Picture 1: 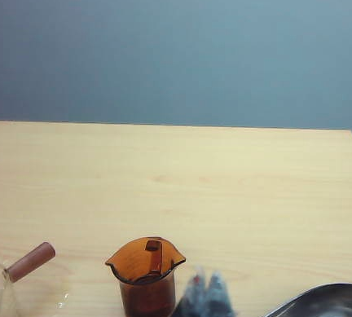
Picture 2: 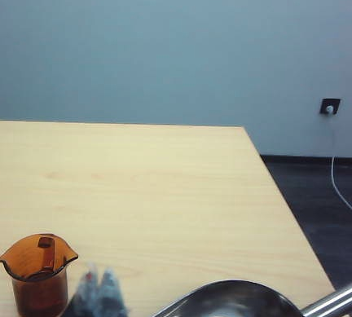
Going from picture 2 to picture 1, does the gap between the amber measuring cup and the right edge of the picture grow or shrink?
Shrink.

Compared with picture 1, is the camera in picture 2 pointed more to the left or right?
Right.

